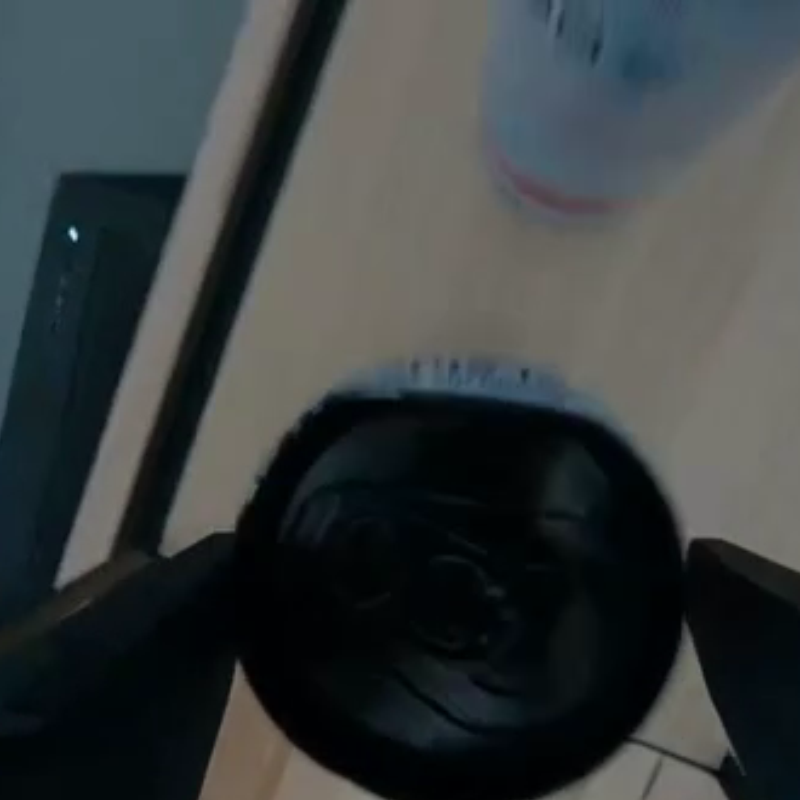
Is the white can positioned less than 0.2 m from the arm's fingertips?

yes

